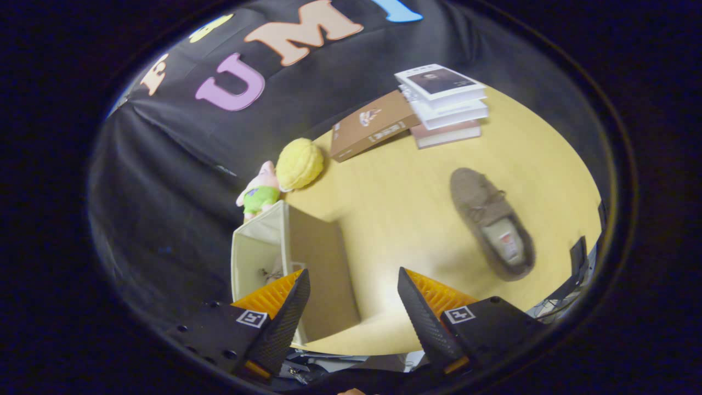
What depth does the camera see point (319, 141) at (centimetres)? Approximately 66.9 centimetres.
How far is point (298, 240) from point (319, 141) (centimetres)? I get 53.4 centimetres.
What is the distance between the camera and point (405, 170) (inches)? Close to 15.9 inches.
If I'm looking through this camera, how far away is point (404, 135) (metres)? The depth is 0.455 metres.
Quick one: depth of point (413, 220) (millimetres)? I'd estimate 340 millimetres.
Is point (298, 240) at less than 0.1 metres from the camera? no
